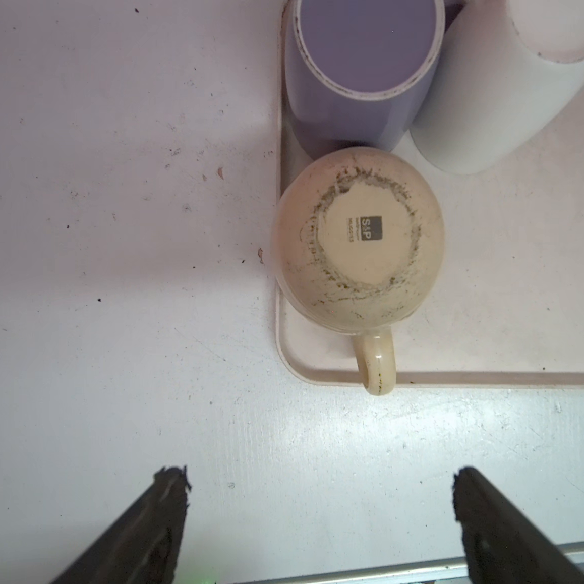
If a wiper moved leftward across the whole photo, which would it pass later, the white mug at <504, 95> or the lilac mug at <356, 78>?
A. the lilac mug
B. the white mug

A.

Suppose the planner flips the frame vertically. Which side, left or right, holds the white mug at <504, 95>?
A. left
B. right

B.

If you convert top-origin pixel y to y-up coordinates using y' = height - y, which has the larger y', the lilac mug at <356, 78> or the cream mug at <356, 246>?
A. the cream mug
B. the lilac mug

B.

